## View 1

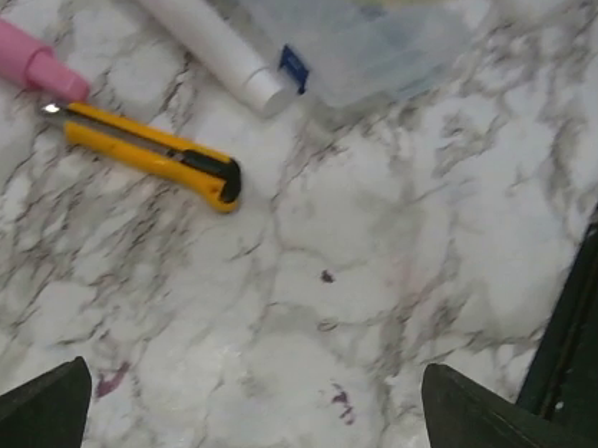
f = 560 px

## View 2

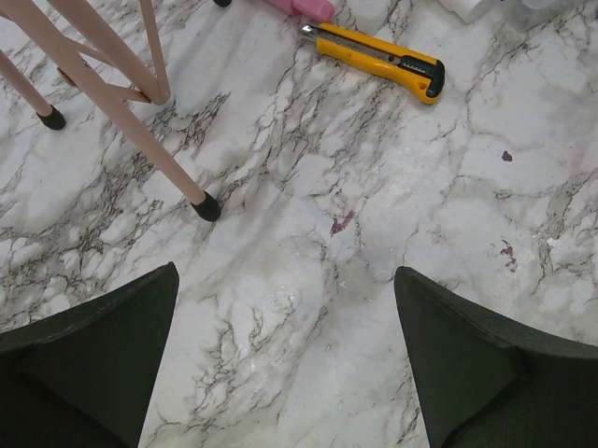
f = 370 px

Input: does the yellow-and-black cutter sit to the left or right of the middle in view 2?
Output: right
